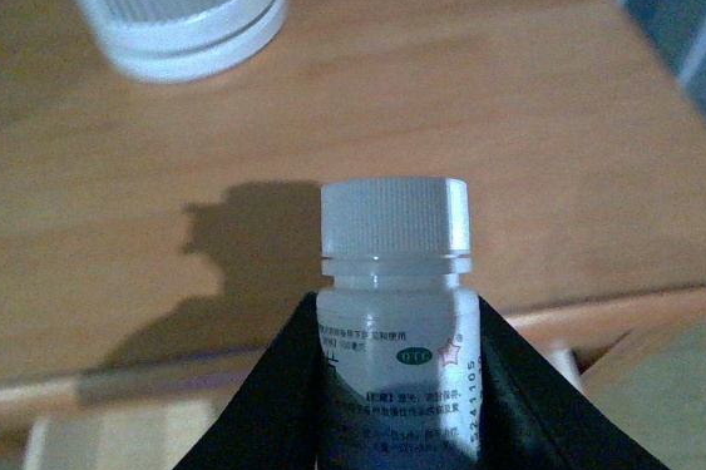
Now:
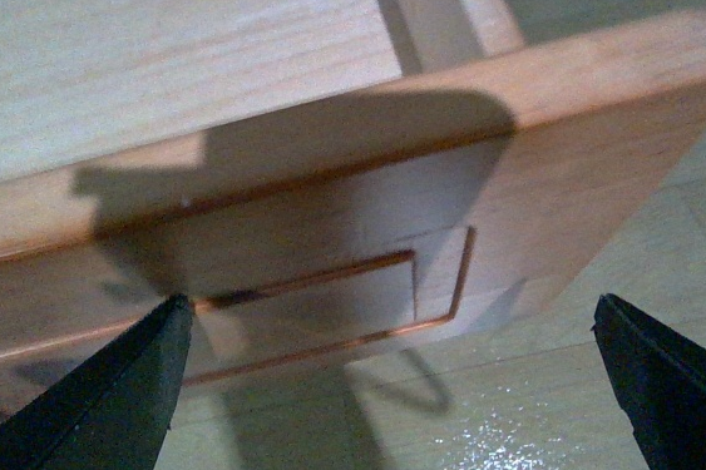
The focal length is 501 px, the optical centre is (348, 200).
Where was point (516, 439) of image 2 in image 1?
out of view
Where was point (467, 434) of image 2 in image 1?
out of view
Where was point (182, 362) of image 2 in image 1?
on the gripper
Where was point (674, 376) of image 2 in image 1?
on the gripper
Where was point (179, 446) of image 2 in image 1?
out of view
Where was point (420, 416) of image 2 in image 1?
out of view
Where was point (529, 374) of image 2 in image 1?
out of view
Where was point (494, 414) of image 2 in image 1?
out of view
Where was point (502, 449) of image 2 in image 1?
out of view
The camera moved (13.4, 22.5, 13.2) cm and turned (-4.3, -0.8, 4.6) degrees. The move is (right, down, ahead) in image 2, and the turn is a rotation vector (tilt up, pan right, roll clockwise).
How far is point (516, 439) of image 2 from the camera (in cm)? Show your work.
In image 1: out of view, so can't triangulate
Estimated depth ~ 41.7 cm
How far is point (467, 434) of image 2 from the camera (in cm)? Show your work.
In image 1: out of view, so can't triangulate
Estimated depth ~ 42.3 cm
